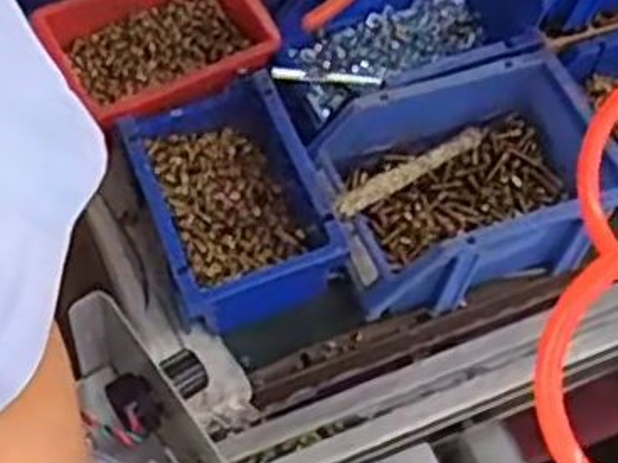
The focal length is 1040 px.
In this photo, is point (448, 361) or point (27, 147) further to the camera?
point (448, 361)

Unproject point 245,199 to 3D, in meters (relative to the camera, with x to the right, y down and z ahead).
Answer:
(-0.041, -0.020, 0.668)

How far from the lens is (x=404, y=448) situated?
65.4 cm

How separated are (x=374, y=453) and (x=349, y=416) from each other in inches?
1.09

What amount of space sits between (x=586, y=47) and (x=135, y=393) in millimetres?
420

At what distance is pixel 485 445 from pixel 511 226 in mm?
152

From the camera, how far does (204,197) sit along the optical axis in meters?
0.67

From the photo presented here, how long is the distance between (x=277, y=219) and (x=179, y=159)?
7.7 cm

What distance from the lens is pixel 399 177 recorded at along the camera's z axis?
0.66 metres

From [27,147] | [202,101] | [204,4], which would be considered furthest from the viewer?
[204,4]

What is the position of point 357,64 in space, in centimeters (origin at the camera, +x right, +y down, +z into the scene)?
(3.4, -11.8, 74.4)

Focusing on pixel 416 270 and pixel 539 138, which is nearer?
pixel 416 270

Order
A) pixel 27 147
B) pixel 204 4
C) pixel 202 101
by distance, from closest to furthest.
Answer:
pixel 27 147, pixel 202 101, pixel 204 4

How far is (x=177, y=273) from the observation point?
0.59 m

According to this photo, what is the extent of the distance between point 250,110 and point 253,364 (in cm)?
16.2

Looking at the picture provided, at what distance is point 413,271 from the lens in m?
0.62

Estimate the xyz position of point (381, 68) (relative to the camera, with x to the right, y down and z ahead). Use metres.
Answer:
(0.051, -0.115, 0.744)

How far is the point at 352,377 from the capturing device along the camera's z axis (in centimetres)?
67.0

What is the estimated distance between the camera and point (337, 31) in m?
0.75

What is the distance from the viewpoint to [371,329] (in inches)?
25.81

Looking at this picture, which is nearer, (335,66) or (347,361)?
(347,361)

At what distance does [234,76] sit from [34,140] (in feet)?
1.25

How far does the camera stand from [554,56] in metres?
0.69
